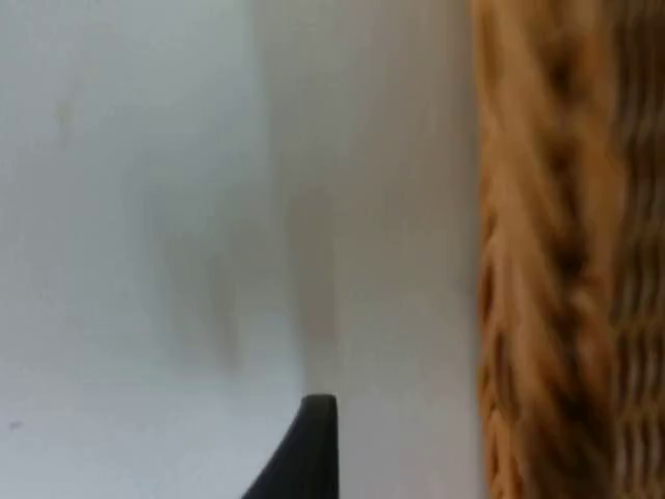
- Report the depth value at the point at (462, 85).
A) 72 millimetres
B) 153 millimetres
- B) 153 millimetres
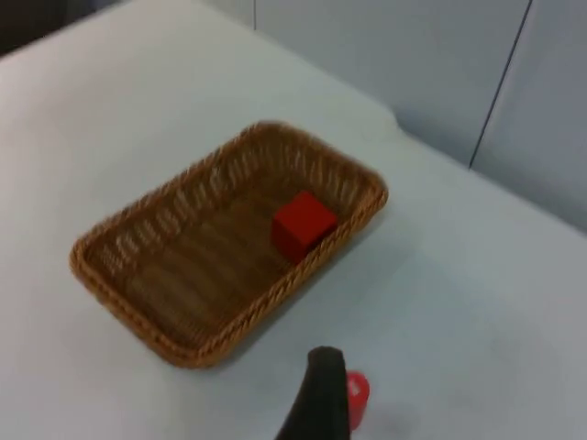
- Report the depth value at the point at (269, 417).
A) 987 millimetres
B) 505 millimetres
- B) 505 millimetres
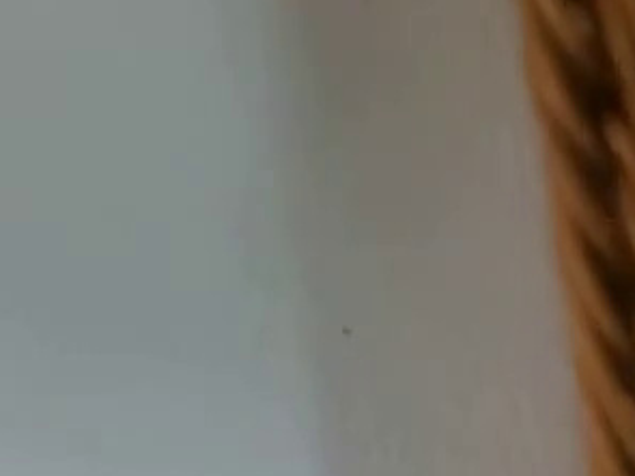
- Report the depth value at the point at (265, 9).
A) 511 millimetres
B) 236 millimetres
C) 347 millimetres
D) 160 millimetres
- B) 236 millimetres
